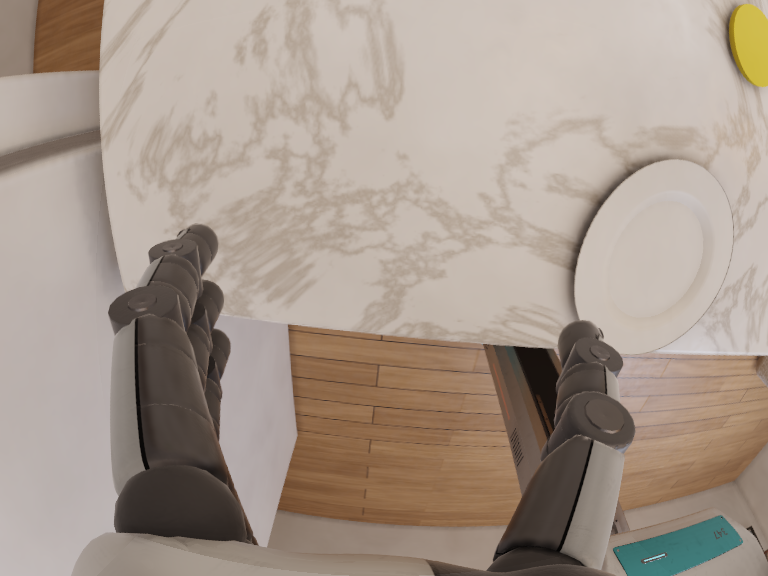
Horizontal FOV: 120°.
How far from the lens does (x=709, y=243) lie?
0.337 metres

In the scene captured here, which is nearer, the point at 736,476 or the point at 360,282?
the point at 360,282

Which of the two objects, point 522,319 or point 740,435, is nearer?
point 522,319

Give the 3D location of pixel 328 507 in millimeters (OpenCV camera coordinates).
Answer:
(-411, 1624, 2361)

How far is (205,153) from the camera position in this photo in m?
0.338

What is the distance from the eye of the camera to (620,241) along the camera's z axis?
0.354m

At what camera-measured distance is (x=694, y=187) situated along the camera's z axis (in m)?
0.304

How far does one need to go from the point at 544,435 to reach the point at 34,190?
3.330ft

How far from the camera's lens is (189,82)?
0.989 ft

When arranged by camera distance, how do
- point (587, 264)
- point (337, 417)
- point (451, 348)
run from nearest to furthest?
point (587, 264)
point (451, 348)
point (337, 417)

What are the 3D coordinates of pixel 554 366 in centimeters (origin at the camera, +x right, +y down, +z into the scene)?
(50.2, 23.1, 98.5)

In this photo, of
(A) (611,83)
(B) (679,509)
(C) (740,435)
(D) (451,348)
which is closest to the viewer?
(A) (611,83)

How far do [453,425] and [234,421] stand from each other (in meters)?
1.236

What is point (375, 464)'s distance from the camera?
6.731 ft

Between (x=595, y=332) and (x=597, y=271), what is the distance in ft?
0.945

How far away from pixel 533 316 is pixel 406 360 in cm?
128.3

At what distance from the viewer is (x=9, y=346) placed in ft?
0.829

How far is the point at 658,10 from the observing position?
0.758 ft

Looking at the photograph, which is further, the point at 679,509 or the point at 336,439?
the point at 679,509

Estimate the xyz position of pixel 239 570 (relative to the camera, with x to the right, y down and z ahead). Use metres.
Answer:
(-0.015, 0.028, 0.027)

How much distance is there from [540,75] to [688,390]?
2468 millimetres

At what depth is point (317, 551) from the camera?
85.71 inches

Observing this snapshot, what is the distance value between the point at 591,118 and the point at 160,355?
1.292 ft
